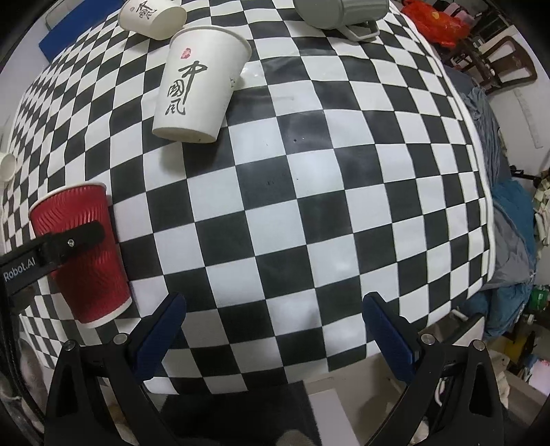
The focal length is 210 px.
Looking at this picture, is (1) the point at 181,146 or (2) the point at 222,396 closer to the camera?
(1) the point at 181,146

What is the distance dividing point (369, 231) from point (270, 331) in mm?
129

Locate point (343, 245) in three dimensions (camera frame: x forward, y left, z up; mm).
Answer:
(181, -61, -11)

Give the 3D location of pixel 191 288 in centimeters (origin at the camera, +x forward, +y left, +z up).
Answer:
(17.5, 7.3, -4.9)

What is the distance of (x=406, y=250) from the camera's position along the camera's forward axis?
18.5 centimetres

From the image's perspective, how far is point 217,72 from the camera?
0.12m

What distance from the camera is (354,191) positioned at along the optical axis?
17.9 cm

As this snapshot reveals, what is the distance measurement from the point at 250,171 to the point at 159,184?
0.276 feet

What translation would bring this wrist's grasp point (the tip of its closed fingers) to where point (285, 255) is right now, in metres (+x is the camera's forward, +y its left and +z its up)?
(0.049, -0.009, 0.018)

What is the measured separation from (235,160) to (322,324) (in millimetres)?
167

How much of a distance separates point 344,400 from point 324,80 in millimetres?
1471

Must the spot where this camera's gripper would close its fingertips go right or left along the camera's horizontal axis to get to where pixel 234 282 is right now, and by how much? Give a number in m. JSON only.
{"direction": "left", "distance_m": 0.035}

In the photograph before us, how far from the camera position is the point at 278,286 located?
0.588ft

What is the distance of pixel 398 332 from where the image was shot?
7.0 cm

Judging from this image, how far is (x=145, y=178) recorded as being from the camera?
167mm

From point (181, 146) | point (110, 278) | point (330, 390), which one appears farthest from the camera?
point (330, 390)

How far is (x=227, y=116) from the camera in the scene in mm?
169

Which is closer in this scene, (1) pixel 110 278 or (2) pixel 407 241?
(1) pixel 110 278

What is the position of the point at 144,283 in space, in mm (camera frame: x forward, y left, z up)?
(171, 124, -48)

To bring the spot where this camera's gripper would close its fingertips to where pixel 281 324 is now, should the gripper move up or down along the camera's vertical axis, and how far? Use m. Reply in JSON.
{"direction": "down", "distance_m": 0.046}

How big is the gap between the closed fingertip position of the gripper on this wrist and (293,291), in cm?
5.5

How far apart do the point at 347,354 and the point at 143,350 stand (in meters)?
0.20

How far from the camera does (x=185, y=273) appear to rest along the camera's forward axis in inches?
6.84

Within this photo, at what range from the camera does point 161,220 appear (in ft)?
0.56

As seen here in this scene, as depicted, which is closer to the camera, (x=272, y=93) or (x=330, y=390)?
(x=272, y=93)

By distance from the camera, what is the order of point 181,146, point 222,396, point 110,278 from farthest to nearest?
point 222,396 > point 181,146 > point 110,278

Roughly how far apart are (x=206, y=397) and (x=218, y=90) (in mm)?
302
